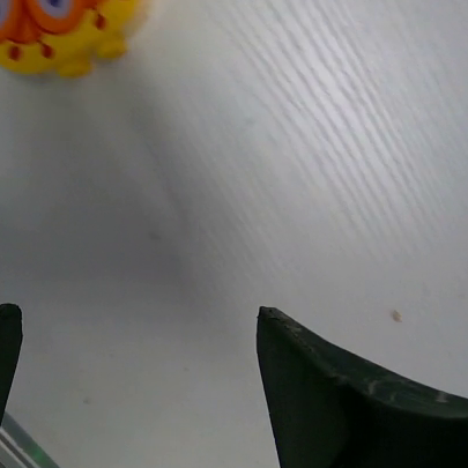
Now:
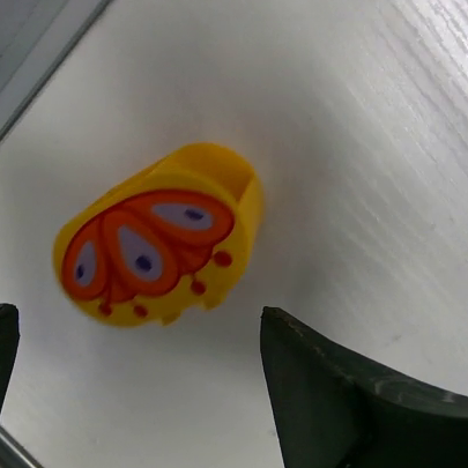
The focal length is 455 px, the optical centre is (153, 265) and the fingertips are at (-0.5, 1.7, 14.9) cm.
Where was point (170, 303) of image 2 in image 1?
[74, 39]
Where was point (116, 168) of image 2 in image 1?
out of view
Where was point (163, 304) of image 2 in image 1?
[67, 41]
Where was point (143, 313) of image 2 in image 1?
[49, 53]
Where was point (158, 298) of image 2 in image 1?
[64, 35]
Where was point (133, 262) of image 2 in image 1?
out of view
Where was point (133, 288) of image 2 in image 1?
[41, 26]
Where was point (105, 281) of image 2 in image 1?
[16, 19]
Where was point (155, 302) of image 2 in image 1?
[60, 39]
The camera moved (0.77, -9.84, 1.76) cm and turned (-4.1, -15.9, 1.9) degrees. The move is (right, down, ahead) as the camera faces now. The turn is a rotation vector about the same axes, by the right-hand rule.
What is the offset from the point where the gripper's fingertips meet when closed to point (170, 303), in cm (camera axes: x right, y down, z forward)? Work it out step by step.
Match in image 1: (74, 39)
Lens distortion: small
With the camera's turn undone = (74, 39) rotated by (4.1, 15.9, -1.9) degrees = (192, 0)
Disparity in y = 0 - 303 = -303 px
Pixels from centre = 0 - 265 = -265 px
Depth = (focal length * move down - pixels from centre * move ahead) / disparity = (455 * (-9.84) - (-265) * 1.76) / (-303) = (-4477.2 - (-466.4)) / (-303) = -4010.8 / (-303) = 13.2 cm
Right of the camera = (x - centre x) * depth / focal length = (170 - 153) * 13.2 / 455 = 0.5 cm
Down from the camera = (y - centre y) * depth / focal length = (303 - 265) * 13.2 / 455 = 1.1 cm
Offset = (right, down, depth) - fingertips = (0.5, 1.1, 13.2) - (-0.5, 1.7, 14.9) = (1.0, -0.6, -1.7) cm
Between the fingers? maybe
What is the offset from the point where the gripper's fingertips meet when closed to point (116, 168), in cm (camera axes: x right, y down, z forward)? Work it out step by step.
Match in image 1: out of view, so can't triangulate
Estimated depth ≈ 15.3 cm
Right of the camera = (x - centre x) * depth / focal length = (116 - 153) * 15.3 / 455 = -1.2 cm
Down from the camera = (y - centre y) * depth / focal length = (168 - 265) * 15.3 / 455 = -3.3 cm
Offset = (right, down, depth) - fingertips = (-1.2, -3.3, 15.3) - (-0.5, 1.7, 14.9) = (-0.7, -5.0, 0.4) cm
Between the fingers? no
